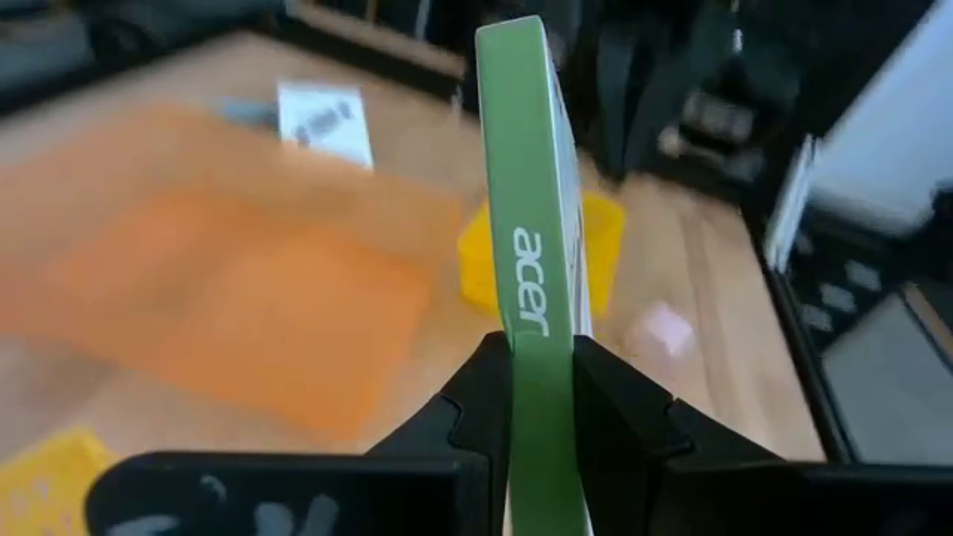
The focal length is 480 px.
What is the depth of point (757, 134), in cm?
29.1
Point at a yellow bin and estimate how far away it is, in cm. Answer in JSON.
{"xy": [603, 215], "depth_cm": 44.2}
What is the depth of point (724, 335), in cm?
44.3
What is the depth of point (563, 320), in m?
0.097
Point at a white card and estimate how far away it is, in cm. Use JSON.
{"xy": [322, 121], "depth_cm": 47.8}
